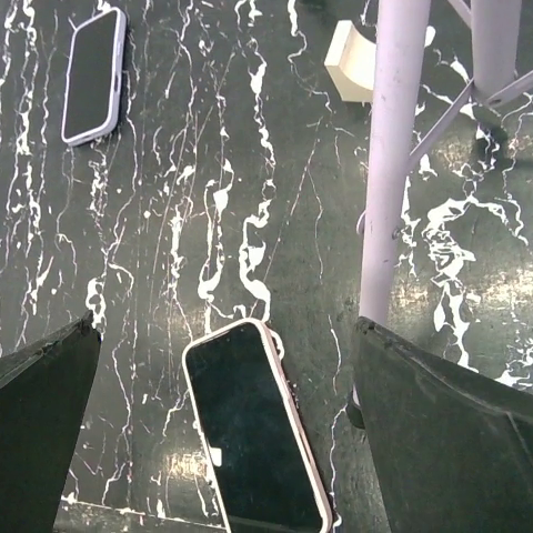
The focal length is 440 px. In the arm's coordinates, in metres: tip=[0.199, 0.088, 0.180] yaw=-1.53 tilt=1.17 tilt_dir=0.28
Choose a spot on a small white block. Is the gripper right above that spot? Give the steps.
Small white block: at (351, 61)
Going straight down, the gripper lands at: (351, 353)
Offset right in the image ≈ 0.024 m
Offset up in the image ≈ 0.193 m
Image right, in the arm's axes = (cos(yaw), sin(yaw)) = (cos(-1.53), sin(-1.53)) = (0.041, -0.999)
Image up, in the arm's axes = (-sin(yaw), cos(yaw)) = (0.999, 0.041)
Move = offset right × image right + offset up × image up = 0.024 × (0.041, -0.999) + 0.193 × (0.999, 0.041) = (0.194, -0.016) m
Target = tip + move = (0.199, 0.088) + (0.194, -0.016) = (0.393, 0.072) m
Length of the move = √(0.194² + (-0.016)²) = 0.195 m
Lined up (within 0.02 m)? 0.195 ≥ 0.02, so no
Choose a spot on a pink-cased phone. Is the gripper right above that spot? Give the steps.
Pink-cased phone: at (254, 439)
Going straight down, the gripper lands at: (351, 353)
Offset right in the image ≈ -0.067 m
Offset up in the image ≈ -0.057 m
Image right, in the arm's axes = (cos(yaw), sin(yaw)) = (cos(-1.53), sin(-1.53)) = (0.041, -0.999)
Image up, in the arm's axes = (-sin(yaw), cos(yaw)) = (0.999, 0.041)
Move = offset right × image right + offset up × image up = -0.067 × (0.041, -0.999) + (-0.057) × (0.999, 0.041) = (-0.060, 0.065) m
Target = tip + move = (0.199, 0.088) + (-0.060, 0.065) = (0.139, 0.153) m
Length of the move = √((-0.060)² + 0.065²) = 0.088 m
Lined up (within 0.02 m)? 0.088 ≥ 0.02, so no
